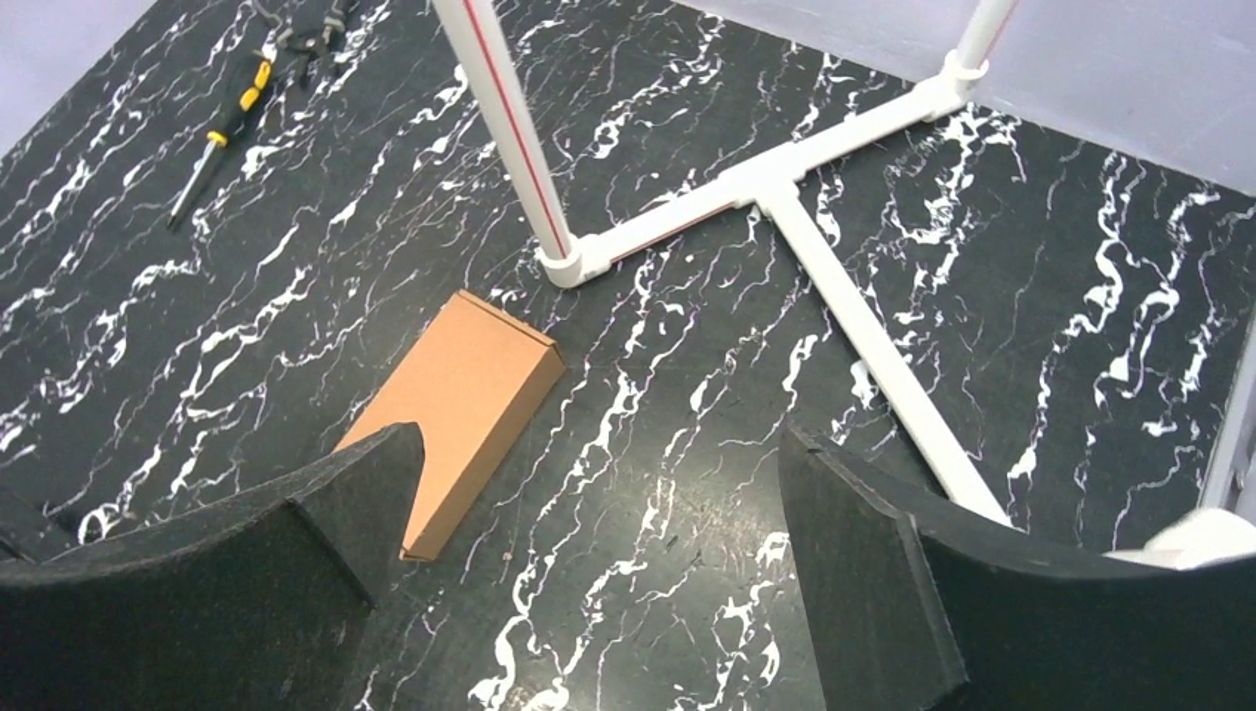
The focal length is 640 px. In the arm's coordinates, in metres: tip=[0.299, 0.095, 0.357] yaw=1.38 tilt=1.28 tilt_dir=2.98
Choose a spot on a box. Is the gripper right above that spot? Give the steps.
Box: pixel (477, 374)
Spot straight below the gripper: (661, 571)
Gap right in the image ≈ -0.129 m
Gap up in the image ≈ 0.136 m
Image right, in the arm's axes = (cos(yaw), sin(yaw)) = (cos(1.38), sin(1.38)) = (0.190, 0.982)
Image up, in the arm's axes = (-sin(yaw), cos(yaw)) = (-0.982, 0.190)
Move = gap right × image right + gap up × image up = -0.129 × (0.190, 0.982) + 0.136 × (-0.982, 0.190) = (-0.158, -0.101) m
New position = tip + move = (0.299, 0.095) + (-0.158, -0.101) = (0.141, -0.006) m
Distance to move = √((-0.158)² + (-0.101)²) = 0.188 m
Lined up (within 0.02 m)? 0.188 ≥ 0.02, so no
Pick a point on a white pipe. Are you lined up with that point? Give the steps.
White pipe: pixel (966, 488)
Spot straight below the gripper: (661, 571)
Gap right in the image ≈ 0.212 m
Gap up in the image ≈ 0.048 m
Image right, in the arm's axes = (cos(yaw), sin(yaw)) = (cos(1.38), sin(1.38)) = (0.190, 0.982)
Image up, in the arm's axes = (-sin(yaw), cos(yaw)) = (-0.982, 0.190)
Move = gap right × image right + gap up × image up = 0.212 × (0.190, 0.982) + 0.048 × (-0.982, 0.190) = (-0.007, 0.217) m
New position = tip + move = (0.299, 0.095) + (-0.007, 0.217) = (0.292, 0.312) m
Distance to move = √((-0.007)² + 0.217²) = 0.217 m
Lined up (within 0.02 m)? 0.217 ≥ 0.02, so no
